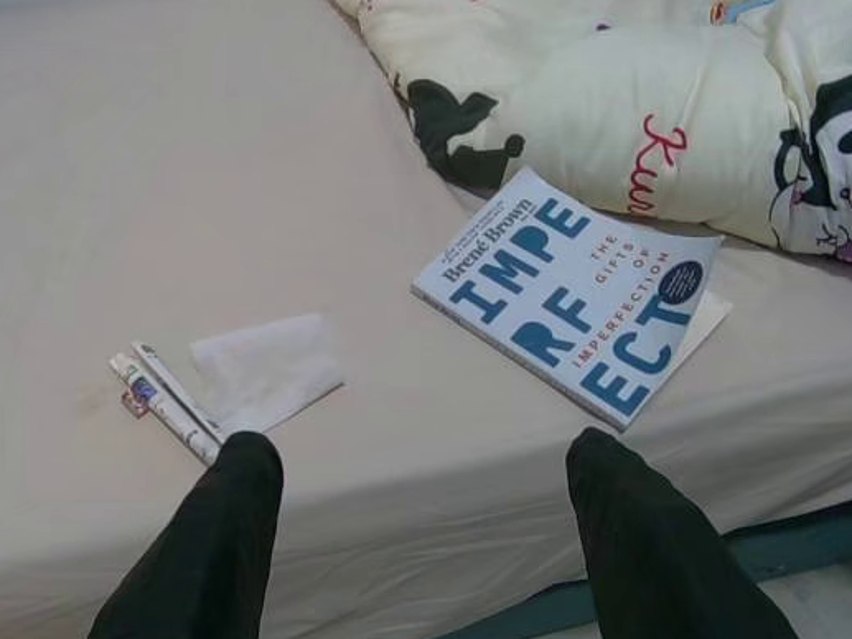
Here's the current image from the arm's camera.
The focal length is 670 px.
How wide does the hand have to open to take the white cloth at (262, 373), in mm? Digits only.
92
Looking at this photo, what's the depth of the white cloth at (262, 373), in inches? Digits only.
18.6
